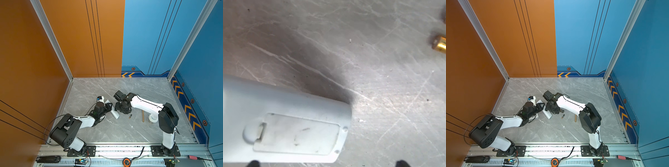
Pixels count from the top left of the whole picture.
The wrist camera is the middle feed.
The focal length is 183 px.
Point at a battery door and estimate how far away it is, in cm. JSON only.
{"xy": [299, 133], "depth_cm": 12.9}
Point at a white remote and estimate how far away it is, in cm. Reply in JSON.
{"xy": [251, 116], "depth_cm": 11.0}
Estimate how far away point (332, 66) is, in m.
0.158
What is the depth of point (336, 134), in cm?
14.5
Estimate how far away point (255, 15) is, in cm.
16.2
